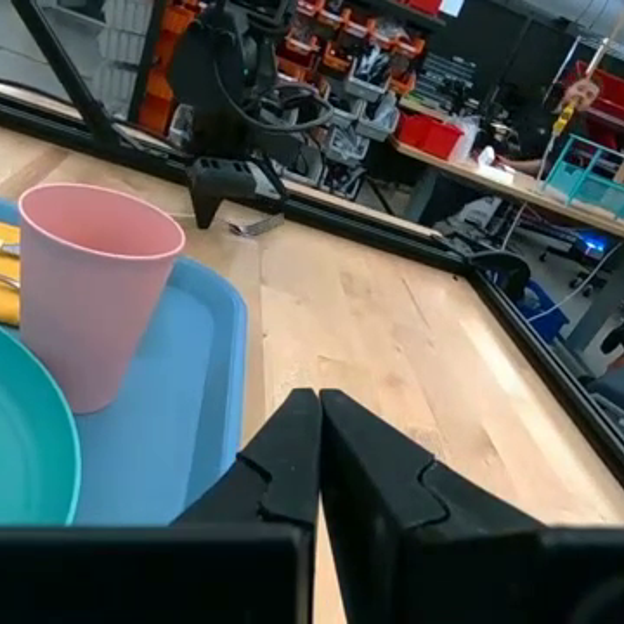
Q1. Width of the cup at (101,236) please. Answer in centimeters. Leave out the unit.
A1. 6.5

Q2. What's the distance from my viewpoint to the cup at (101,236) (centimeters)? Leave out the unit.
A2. 30.1

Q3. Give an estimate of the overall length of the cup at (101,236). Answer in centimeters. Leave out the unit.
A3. 9.6

